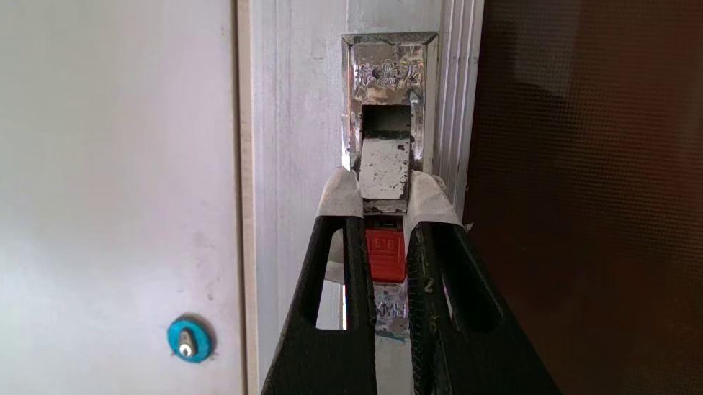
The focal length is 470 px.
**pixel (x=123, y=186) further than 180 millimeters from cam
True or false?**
True.

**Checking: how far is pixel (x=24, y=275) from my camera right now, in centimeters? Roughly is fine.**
48 centimeters.

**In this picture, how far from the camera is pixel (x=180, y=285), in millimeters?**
438 millimeters.

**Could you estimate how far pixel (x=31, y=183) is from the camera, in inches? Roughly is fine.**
18 inches.

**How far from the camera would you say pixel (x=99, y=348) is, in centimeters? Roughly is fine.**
47 centimeters.

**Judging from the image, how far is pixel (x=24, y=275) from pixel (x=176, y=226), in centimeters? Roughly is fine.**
20 centimeters.

